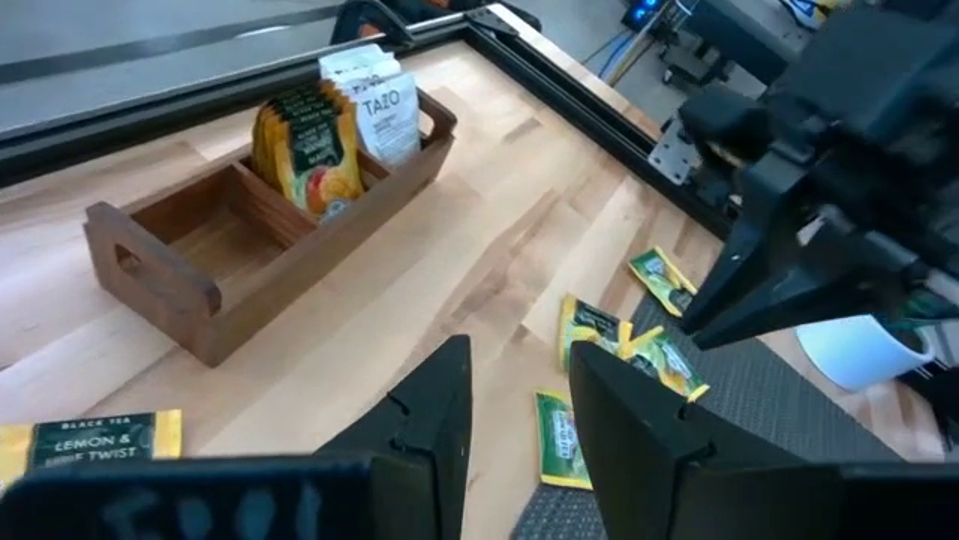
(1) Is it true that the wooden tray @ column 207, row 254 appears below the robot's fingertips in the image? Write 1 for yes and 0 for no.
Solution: 0.
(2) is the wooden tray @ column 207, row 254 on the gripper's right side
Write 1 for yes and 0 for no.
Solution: 0
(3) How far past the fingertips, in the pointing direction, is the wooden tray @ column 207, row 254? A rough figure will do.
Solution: Around 7 in to go.
